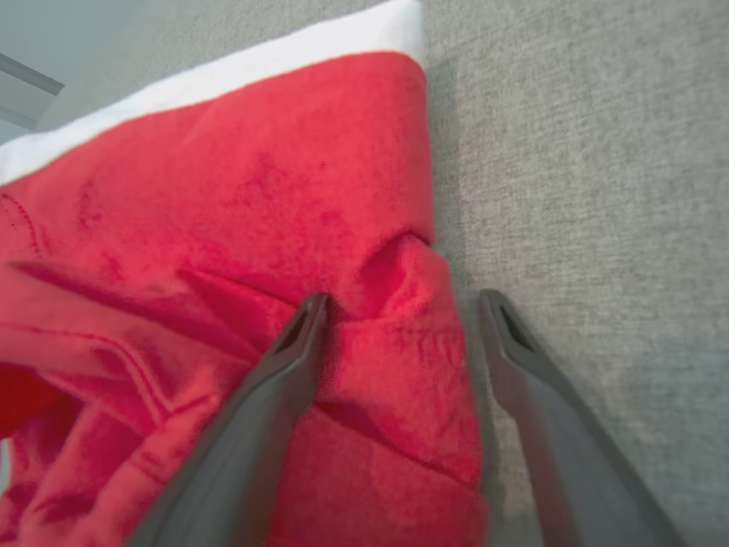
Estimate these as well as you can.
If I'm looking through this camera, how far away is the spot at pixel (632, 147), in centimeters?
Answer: 8 centimeters
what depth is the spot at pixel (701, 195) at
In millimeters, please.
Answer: 71 millimeters
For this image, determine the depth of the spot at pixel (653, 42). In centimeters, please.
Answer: 8 centimeters
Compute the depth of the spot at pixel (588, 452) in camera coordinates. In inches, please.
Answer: 2 inches
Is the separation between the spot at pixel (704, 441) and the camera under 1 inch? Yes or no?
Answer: no
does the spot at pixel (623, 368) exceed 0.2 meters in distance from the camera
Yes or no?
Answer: no
